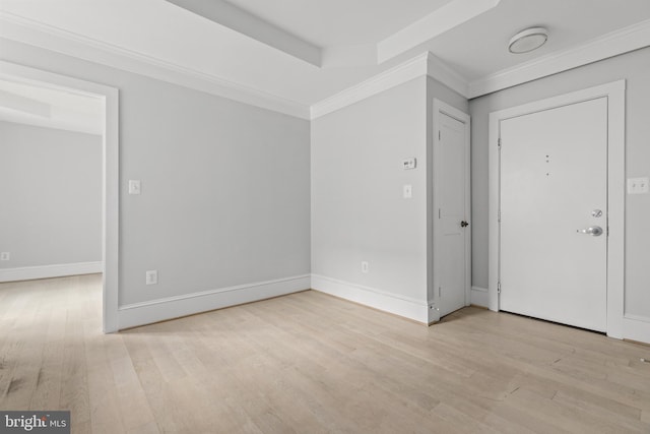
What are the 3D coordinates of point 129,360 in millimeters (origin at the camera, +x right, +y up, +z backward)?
(-1423, -1042, -2154)

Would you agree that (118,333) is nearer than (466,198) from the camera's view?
Yes

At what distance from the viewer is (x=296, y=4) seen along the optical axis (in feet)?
7.81

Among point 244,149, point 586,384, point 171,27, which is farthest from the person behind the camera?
point 244,149

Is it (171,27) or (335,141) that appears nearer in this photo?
(171,27)

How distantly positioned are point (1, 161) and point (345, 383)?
6.16 meters

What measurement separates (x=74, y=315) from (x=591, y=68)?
5.54 metres

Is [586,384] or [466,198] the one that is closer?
[586,384]

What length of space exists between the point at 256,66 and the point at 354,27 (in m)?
1.02

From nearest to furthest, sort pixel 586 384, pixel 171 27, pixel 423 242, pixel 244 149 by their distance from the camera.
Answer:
pixel 586 384 < pixel 171 27 < pixel 423 242 < pixel 244 149

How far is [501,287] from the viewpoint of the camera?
3.20 meters

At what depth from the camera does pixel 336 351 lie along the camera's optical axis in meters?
2.32

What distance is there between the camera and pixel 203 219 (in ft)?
10.6

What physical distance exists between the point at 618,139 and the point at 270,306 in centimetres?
365

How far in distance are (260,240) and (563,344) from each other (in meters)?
3.12

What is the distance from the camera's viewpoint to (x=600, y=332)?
260 cm

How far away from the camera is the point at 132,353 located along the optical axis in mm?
2266

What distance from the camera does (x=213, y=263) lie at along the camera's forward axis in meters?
3.29

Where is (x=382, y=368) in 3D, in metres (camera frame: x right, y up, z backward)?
(0.40, -1.05, -2.05)

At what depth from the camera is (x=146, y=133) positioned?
2834 mm

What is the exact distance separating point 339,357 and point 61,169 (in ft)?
19.1

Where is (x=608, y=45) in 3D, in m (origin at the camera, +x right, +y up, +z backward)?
(2.38, 1.44, -2.48)

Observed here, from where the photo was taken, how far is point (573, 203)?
2738 millimetres
